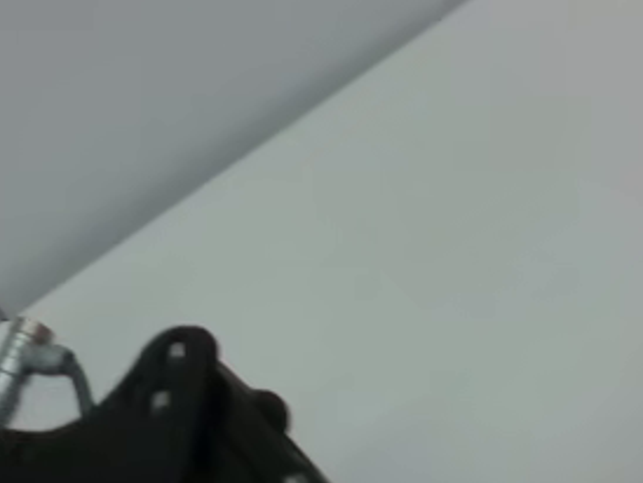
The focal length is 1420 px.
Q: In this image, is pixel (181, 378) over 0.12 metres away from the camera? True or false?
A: true
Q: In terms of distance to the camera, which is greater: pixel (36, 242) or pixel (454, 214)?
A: pixel (36, 242)
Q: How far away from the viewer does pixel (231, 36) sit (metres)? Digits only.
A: 0.708
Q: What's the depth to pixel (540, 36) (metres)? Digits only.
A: 0.674
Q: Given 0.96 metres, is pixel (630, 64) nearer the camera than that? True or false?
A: true
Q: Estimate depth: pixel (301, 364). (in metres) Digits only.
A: 0.581
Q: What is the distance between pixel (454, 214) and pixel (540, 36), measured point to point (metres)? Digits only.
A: 0.119
